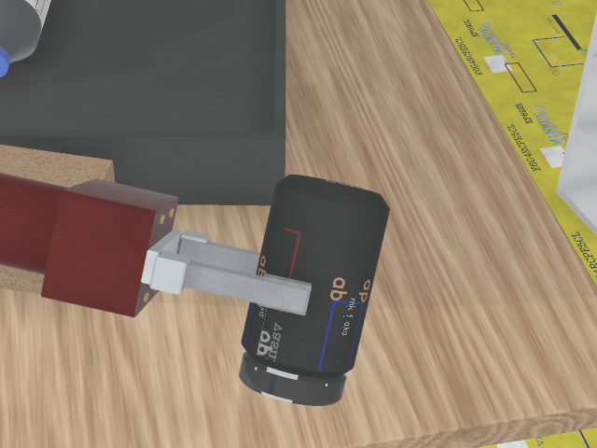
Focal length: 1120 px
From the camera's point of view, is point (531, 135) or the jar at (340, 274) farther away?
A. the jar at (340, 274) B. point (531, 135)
B
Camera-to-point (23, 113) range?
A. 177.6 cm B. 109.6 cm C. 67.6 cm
B
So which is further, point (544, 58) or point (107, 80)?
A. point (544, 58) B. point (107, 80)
A
